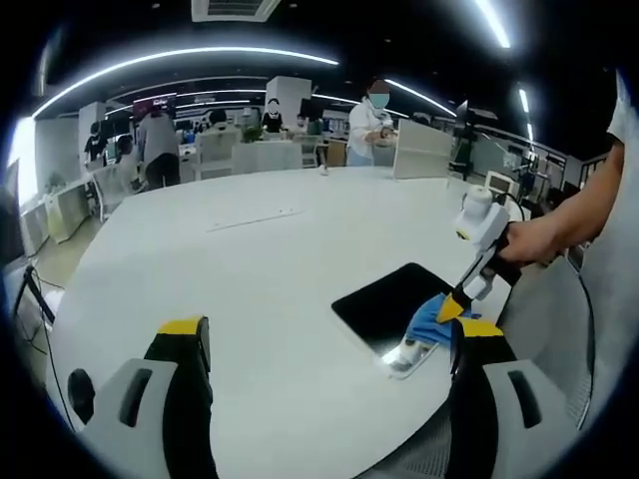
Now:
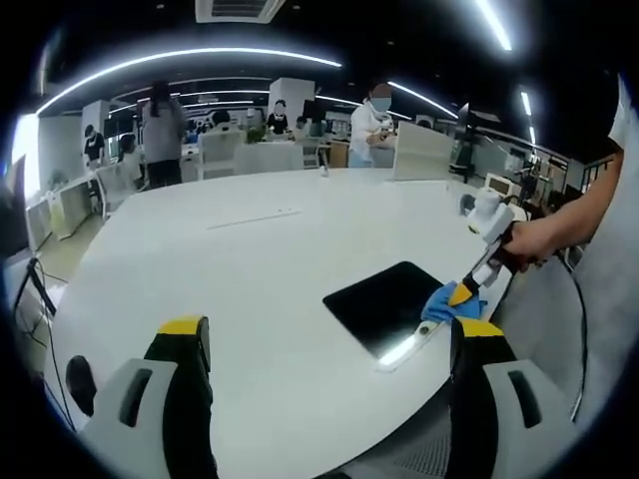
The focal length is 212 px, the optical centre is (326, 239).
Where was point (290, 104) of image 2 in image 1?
[284, 102]
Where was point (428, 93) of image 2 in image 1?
[426, 91]
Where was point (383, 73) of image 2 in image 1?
[381, 71]
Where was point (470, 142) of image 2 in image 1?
[469, 139]
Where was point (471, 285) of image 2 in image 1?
moved
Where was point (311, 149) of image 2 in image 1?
[309, 147]
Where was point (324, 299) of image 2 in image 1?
[333, 305]
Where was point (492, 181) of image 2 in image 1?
[493, 179]
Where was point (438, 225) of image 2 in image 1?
[440, 224]
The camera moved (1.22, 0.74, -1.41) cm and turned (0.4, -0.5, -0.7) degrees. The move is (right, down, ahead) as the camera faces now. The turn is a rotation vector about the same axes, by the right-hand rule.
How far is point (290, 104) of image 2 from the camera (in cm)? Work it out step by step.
Match in image 1: (284, 102)
Lens distortion: too large to triangulate
Depth by eye: about 371.3 cm
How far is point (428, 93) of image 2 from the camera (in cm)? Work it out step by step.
Match in image 1: (426, 91)
Lens distortion: too large to triangulate
Depth by eye: about 370.5 cm
